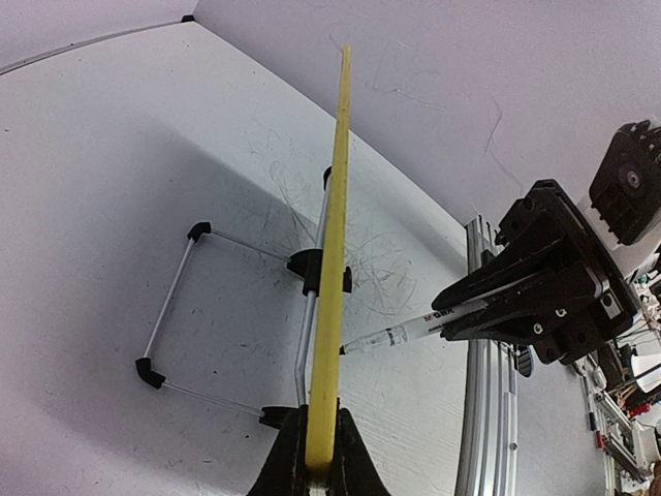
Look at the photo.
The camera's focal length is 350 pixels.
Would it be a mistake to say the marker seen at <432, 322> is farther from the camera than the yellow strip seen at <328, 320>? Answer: no
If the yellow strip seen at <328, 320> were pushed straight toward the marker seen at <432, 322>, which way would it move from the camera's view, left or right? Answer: right
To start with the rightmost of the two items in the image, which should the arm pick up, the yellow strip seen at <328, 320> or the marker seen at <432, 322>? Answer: the marker
